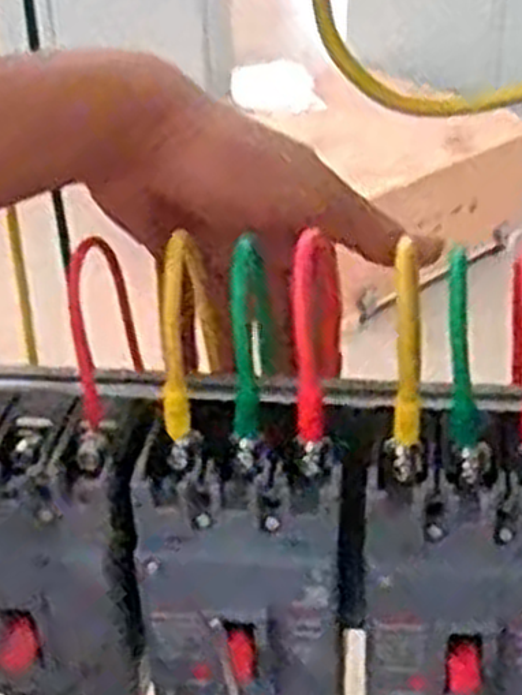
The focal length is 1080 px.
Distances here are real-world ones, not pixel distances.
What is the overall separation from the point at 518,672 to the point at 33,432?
20.6 centimetres

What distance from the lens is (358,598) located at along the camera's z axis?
1.287 ft

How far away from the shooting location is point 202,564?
0.394 meters

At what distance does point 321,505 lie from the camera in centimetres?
39.4

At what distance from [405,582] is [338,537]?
2.9 centimetres

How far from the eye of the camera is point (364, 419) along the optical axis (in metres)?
0.405

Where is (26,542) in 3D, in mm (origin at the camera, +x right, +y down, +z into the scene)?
(-86, 72, 407)

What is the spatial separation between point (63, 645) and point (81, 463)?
0.071m

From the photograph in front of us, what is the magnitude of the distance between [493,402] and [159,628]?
15.5cm

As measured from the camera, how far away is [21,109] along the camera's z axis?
0.339 metres

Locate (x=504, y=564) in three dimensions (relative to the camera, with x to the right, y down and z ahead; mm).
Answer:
(88, 79, 385)

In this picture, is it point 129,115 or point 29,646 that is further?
point 29,646

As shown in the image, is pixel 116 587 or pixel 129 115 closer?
pixel 129 115

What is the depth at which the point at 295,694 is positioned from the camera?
0.425 metres

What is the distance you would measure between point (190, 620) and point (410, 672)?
0.279 feet

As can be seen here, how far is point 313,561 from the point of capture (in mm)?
390

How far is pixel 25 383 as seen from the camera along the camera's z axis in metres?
0.448

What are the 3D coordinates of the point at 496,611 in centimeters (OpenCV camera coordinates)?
(8.5, 9.5, 38.5)

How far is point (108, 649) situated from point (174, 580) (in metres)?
0.051

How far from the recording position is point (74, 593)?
41.3cm

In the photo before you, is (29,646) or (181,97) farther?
(29,646)
